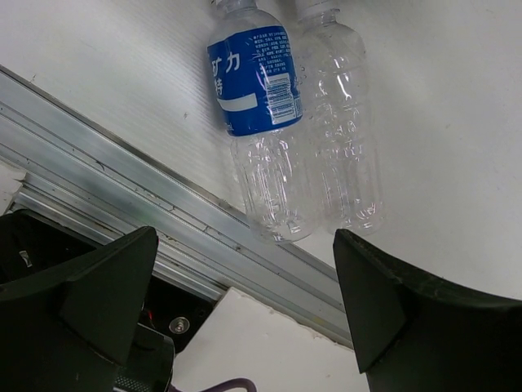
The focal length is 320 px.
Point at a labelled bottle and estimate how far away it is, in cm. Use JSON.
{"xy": [256, 81], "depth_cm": 21.8}
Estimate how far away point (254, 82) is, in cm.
21.8
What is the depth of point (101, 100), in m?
0.250
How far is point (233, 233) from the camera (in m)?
0.317
